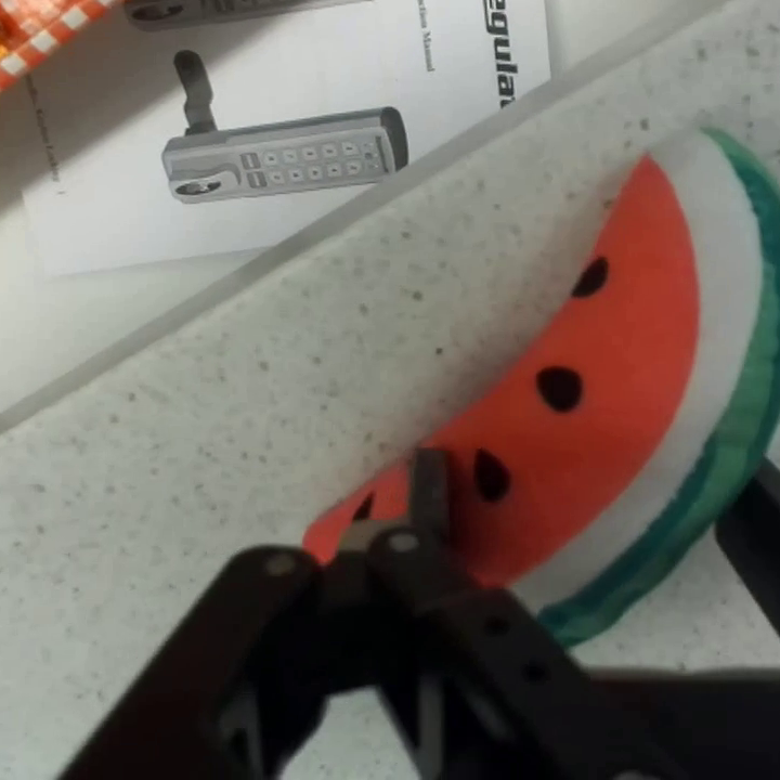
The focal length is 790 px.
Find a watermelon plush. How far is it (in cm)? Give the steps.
Pixel: (622, 389)
Edges: (554, 320), (751, 472)
Apparent size = √((751 - 554)² + (472 - 320)²) = 249 px
Physical size ≈ 4.5 cm
Depth = focal length · physical size / apparent size = 790 · 4.5 / 249 = 14.3 cm
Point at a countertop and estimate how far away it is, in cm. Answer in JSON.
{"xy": [172, 456], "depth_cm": 19.1}
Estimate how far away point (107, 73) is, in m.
0.299
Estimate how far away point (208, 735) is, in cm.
8.5
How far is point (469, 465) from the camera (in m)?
0.154
